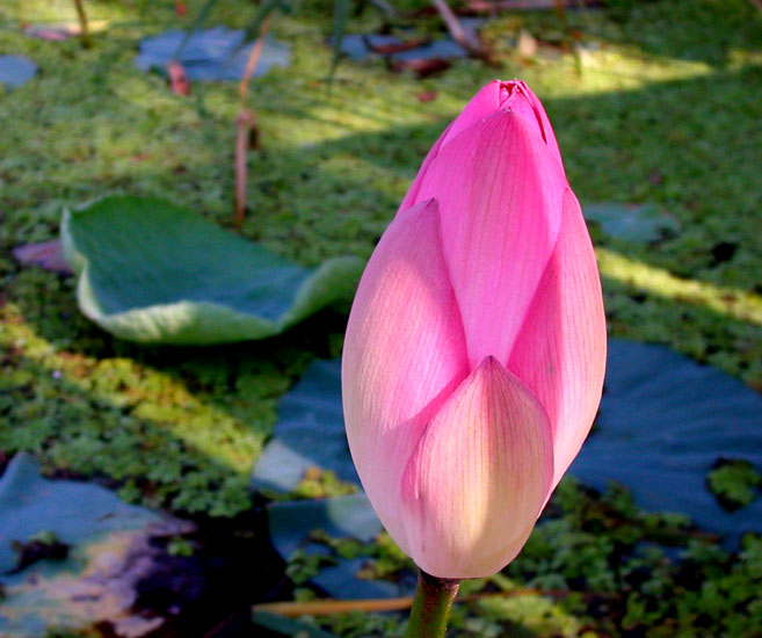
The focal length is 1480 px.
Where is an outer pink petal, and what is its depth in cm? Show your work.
Location: (400, 355)
Opposite edges: (389, 531), (421, 204)
Size in the image = sqrt((421 - 389)^2 + (531 - 204)^2) = 329 px
Physical size ≈ 7.9 cm
Distance from the camera = focal length * physical size / size in the image = 1480 * 7.9 / 329 = 35.5 cm
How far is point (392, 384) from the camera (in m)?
0.355
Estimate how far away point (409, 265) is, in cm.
35.5
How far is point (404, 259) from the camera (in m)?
0.356
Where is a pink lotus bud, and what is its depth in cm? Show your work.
Location: (474, 342)
Opposite edges: (443, 575), (513, 81)
Size in the image = sqrt((513 - 443)^2 + (575 - 81)^2) = 499 px
Physical size ≈ 12.0 cm
Distance from the camera = focal length * physical size / size in the image = 1480 * 12.0 / 499 = 35.6 cm
